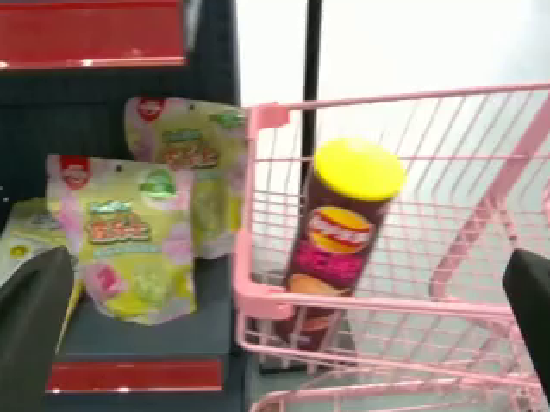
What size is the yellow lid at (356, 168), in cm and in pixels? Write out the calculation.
Actual size ≈ 6.9 cm
Opposite edges: (319, 150), (399, 190)
Apparent size = √((399 − 319)² + (190 − 150)²) = 89 px
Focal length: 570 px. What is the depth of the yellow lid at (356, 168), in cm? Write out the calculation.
Depth = focal length × actual size ÷ apparent size = 570 × 6.9 ÷ 89 = 44.2 cm
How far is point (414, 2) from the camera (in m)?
2.540
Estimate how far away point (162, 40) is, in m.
0.380
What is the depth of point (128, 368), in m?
0.682
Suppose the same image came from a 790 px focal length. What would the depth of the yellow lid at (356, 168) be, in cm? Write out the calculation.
Depth = focal length × actual size ÷ apparent size = 790 × 6.9 ÷ 89 = 61.2 cm
